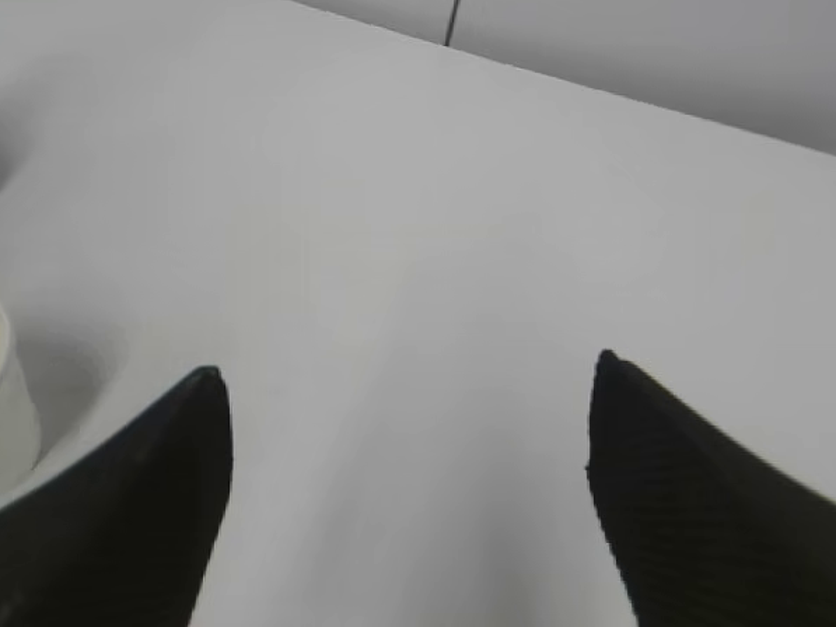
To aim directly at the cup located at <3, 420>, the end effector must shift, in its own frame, down.
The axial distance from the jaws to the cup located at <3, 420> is 0.133 m.
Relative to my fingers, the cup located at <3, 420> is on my left.
